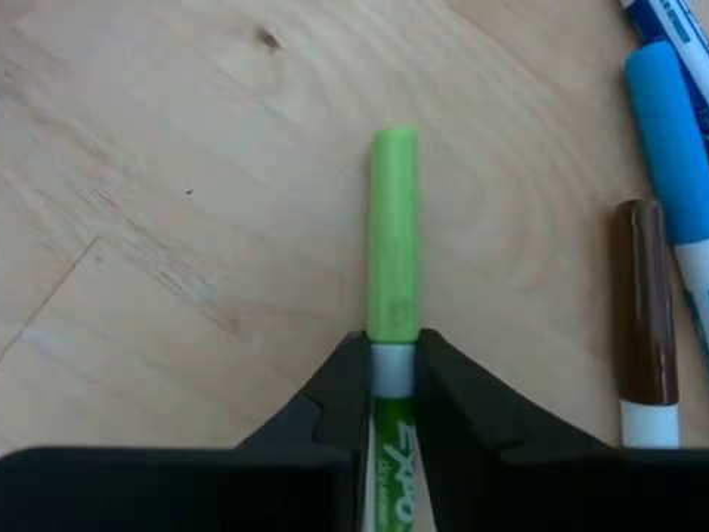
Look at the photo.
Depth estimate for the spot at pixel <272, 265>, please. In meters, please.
0.097 m
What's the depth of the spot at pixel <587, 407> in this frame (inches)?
4.3 in
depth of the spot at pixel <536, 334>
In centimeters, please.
10.8 cm
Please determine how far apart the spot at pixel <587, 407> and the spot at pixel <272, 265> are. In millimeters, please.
77 mm
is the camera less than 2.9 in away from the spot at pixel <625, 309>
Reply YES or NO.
NO
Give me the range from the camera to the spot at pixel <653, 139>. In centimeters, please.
10.7 cm
